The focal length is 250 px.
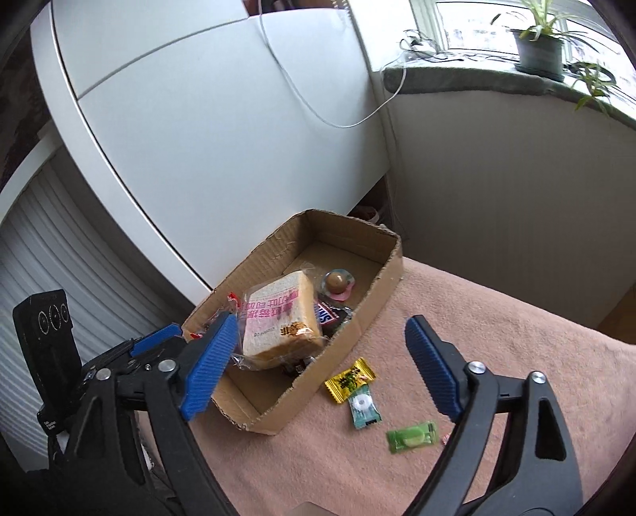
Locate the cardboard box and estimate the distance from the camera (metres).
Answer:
[342,349], 0.232 metres

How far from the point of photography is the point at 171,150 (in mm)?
285

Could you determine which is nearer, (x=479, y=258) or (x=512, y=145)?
(x=512, y=145)

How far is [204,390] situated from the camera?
71mm

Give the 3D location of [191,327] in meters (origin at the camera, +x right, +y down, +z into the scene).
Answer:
(-0.167, 0.101, 0.279)

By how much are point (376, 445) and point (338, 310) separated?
157 millimetres

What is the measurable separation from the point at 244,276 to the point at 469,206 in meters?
0.641

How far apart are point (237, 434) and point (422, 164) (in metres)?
0.750

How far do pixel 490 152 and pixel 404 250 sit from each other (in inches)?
22.52

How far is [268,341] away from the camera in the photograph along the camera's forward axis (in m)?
0.221

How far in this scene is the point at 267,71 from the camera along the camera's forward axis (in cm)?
34.5

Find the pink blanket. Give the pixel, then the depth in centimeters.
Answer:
[477, 318], 22.6 centimeters

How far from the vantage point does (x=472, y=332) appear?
0.714 feet

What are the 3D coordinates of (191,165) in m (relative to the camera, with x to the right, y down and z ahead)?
(-0.193, -0.129, 0.317)

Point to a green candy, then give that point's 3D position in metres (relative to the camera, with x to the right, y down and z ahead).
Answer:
[413,436], at (0.087, 0.171, 0.166)

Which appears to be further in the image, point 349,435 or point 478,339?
point 478,339

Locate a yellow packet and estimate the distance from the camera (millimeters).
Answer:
(350, 379), 223 millimeters

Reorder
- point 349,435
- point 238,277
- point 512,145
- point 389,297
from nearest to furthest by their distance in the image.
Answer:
point 349,435, point 389,297, point 238,277, point 512,145

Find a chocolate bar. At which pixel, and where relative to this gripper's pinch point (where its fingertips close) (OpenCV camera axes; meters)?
[328, 314], offset (0.009, 0.034, 0.137)

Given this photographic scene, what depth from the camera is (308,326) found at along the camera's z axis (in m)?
0.214

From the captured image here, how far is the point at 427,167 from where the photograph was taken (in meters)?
0.640

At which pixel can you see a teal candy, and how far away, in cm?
(364,407), 20.0 cm

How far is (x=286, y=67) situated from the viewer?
14.41 inches
